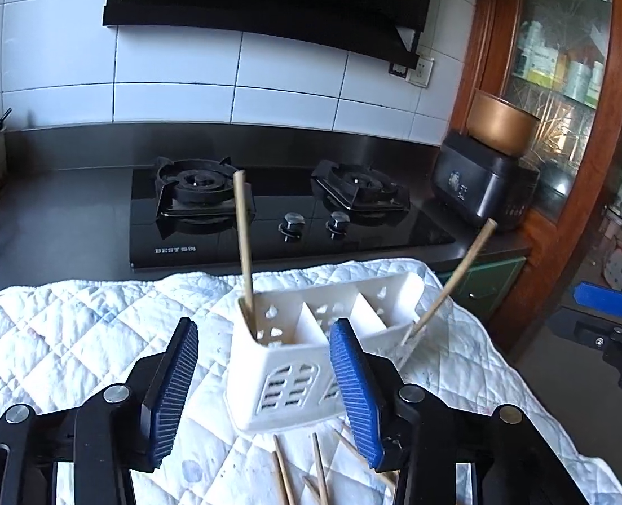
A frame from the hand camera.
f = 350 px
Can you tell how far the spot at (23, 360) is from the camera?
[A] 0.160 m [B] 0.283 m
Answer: B
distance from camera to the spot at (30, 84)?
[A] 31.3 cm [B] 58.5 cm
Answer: B
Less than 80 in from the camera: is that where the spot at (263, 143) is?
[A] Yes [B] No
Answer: A
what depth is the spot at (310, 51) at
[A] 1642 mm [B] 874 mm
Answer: B
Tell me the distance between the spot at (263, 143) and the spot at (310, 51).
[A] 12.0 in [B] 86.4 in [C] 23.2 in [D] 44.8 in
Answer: A
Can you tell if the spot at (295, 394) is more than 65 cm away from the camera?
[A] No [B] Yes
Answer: A
